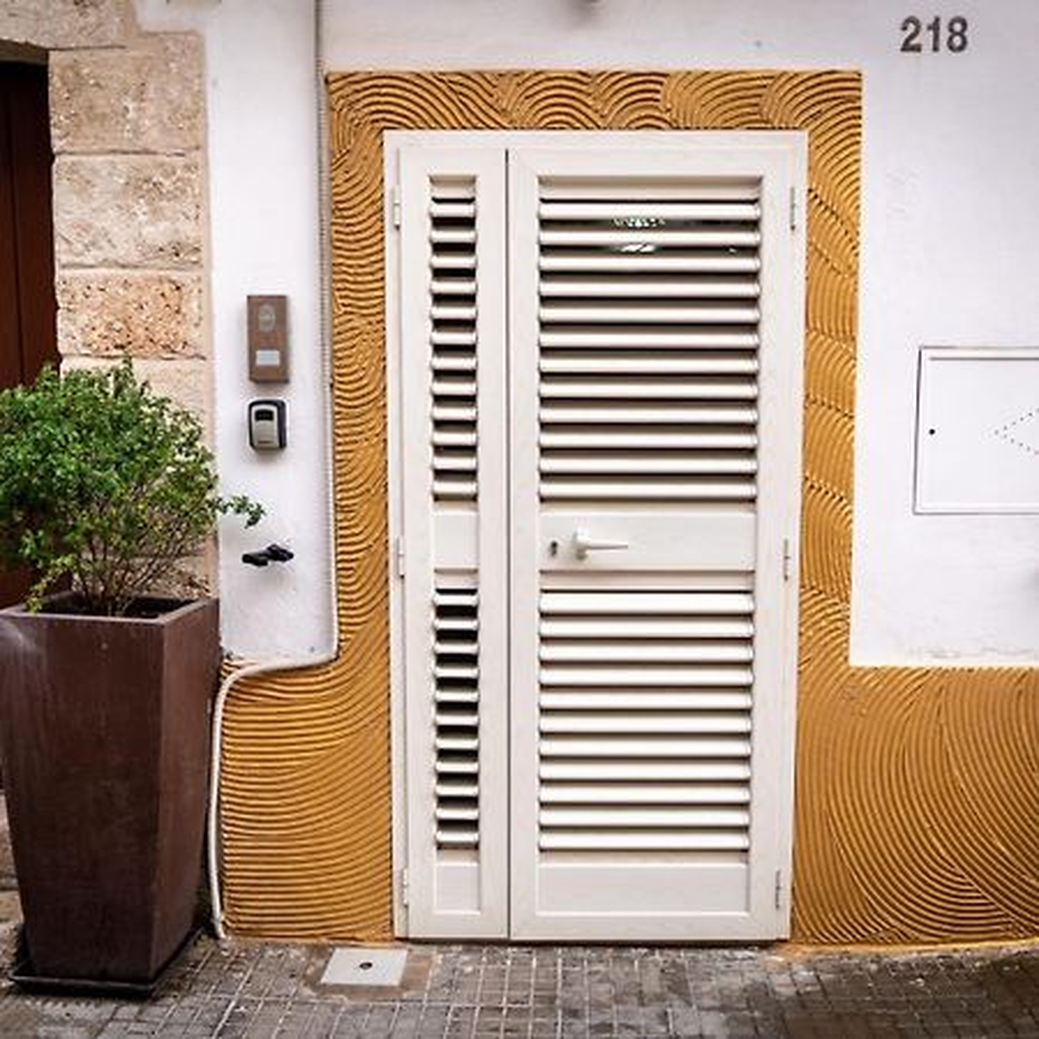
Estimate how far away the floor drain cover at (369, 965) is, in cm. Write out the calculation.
Edge pixels: (325, 966), (405, 968)
True size ≈ 24.9 cm
Apparent size = √((405 − 325)² + (968 − 966)²) = 80 px
Focal length ≈ 1230 px
Depth = focal length × true size / apparent size = 1230 × 24.9 / 80 = 382.8 cm
